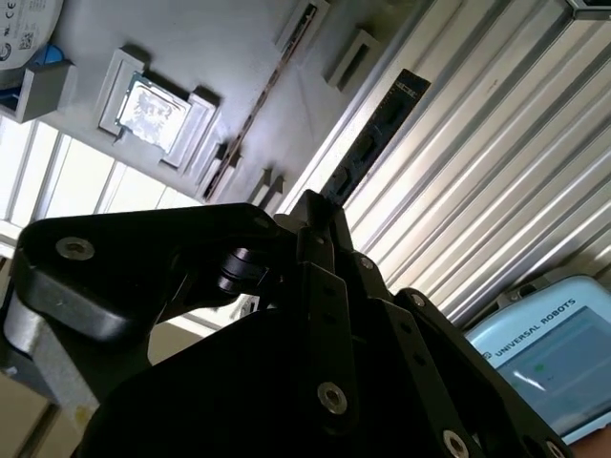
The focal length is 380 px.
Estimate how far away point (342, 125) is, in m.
0.261
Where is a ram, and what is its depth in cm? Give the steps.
Location: (377, 134)
Edges: (329, 199), (417, 76)
Size in pixels = √((417 − 329)² + (199 − 76)²) = 151 px
Actual size ≈ 5.5 cm
Depth = focal length × actual size / size in pixels = 380 × 5.5 / 151 = 13.8 cm
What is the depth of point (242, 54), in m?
0.230
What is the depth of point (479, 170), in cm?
28.1
